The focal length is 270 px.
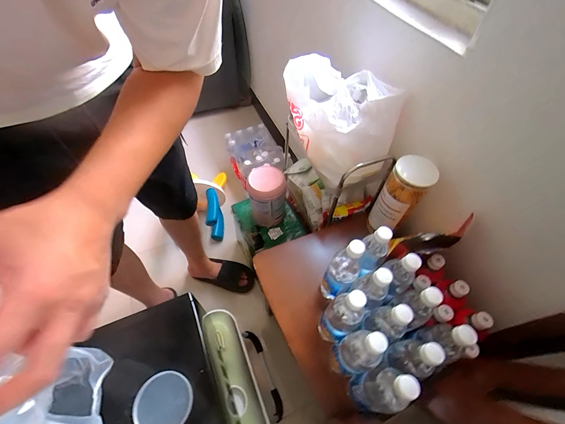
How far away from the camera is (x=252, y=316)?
1.34m

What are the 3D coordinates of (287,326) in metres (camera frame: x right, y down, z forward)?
(0.012, 0.272, 0.649)

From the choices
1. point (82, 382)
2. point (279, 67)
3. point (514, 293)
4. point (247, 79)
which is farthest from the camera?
point (247, 79)

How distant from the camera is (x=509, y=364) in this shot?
42.6 centimetres

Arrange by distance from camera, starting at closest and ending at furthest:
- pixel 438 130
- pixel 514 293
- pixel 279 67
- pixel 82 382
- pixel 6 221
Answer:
pixel 6 221 → pixel 82 382 → pixel 438 130 → pixel 514 293 → pixel 279 67

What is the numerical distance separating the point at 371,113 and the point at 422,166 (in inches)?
6.71

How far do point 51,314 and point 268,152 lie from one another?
3.809 ft

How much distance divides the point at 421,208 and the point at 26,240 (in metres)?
0.80

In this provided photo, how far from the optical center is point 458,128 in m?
0.53

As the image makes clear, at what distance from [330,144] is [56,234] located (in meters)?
0.58

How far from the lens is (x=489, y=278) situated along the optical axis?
695 mm

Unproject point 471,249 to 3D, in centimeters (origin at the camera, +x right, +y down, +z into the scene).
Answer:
(47.8, 9.5, 69.0)

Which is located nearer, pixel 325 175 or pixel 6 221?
pixel 6 221

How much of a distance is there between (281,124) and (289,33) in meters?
0.45

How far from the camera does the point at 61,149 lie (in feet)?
1.48

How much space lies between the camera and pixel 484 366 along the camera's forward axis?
44.8cm

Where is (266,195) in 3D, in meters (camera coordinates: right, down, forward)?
(-0.051, -0.052, 0.857)

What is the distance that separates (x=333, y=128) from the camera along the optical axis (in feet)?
2.12

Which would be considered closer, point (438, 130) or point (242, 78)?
point (438, 130)

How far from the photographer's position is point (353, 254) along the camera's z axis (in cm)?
51.8

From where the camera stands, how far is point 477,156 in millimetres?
507

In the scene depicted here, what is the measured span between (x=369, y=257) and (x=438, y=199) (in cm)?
27.0

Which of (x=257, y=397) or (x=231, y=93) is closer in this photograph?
(x=257, y=397)
